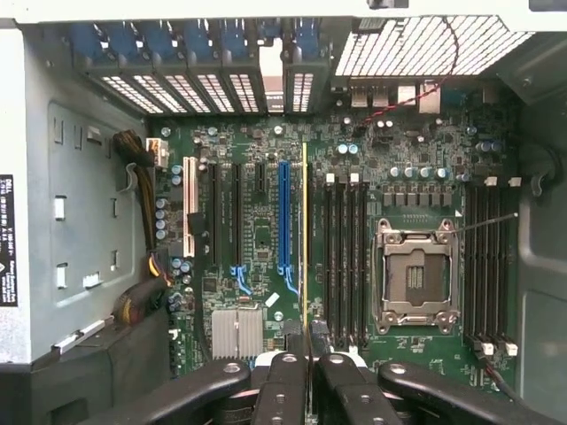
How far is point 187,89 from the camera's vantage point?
241 millimetres

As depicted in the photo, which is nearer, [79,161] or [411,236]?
[79,161]

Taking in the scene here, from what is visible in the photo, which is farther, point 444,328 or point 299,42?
point 444,328

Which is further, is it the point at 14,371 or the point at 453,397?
the point at 14,371

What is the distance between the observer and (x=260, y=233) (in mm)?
312

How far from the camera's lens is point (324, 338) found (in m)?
0.14

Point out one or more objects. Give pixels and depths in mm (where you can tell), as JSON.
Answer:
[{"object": "empty processor socket", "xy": [417, 275], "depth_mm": 307}, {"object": "green motherboard", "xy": [258, 239], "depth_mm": 312}, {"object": "ram", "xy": [305, 230]}]

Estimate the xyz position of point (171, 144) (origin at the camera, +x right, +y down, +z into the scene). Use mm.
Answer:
(-99, -65, 311)

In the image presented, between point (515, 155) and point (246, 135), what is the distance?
23.9 centimetres

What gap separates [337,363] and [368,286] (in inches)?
8.25

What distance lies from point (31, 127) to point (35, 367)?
0.12 meters

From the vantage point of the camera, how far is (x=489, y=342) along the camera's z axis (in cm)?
29.6

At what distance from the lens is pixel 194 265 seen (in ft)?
0.98

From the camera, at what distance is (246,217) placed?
312 mm

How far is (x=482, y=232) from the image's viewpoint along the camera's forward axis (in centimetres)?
30.5

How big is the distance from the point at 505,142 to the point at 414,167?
0.08 m

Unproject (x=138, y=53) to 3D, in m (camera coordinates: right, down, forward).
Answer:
(-0.083, -0.094, 0.199)

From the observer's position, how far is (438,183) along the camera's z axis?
307 millimetres
